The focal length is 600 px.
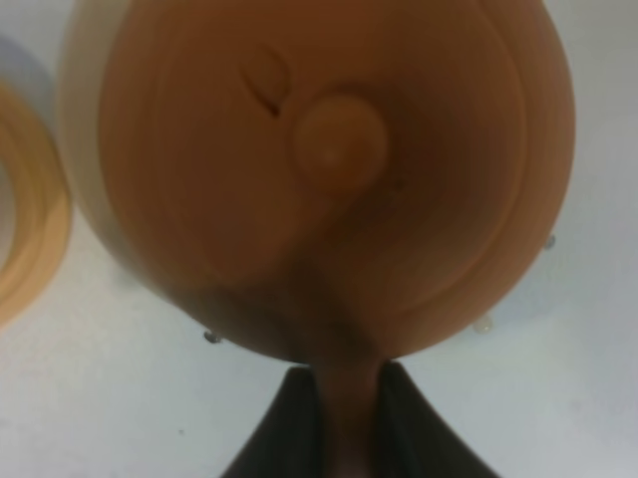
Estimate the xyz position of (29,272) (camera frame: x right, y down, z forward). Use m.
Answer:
(-0.073, 0.007, 0.153)

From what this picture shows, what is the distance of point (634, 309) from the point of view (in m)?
0.176

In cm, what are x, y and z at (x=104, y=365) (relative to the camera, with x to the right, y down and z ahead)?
(-5.7, 3.3, 16.1)

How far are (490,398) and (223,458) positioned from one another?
0.255ft

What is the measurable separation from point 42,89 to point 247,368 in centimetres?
9.0

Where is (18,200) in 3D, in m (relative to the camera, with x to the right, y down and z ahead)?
(-0.076, -0.011, 0.154)

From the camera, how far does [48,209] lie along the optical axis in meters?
0.156

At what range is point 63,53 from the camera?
153 mm

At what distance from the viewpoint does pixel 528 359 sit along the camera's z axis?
174 millimetres

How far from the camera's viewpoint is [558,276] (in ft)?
0.562

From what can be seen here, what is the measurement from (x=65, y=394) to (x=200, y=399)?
3.5 centimetres

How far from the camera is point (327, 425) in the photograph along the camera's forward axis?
10.4cm

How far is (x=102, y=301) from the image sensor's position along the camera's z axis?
0.160m

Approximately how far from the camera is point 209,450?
168mm

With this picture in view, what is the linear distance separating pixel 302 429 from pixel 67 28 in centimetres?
11.9

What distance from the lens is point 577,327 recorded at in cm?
17.4

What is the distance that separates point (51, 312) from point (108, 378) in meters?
0.023
